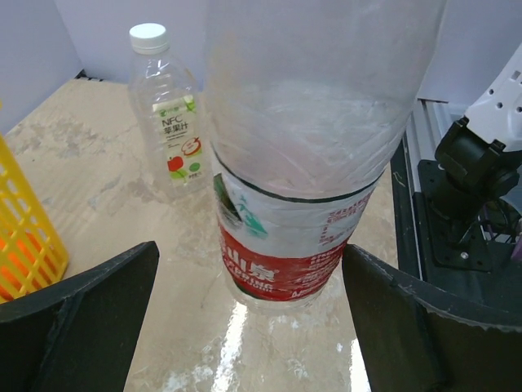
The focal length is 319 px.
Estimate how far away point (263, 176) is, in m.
0.08
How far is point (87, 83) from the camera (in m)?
0.71
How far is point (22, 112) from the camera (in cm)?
62.4
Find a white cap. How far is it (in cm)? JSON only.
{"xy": [147, 33], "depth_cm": 33.8}
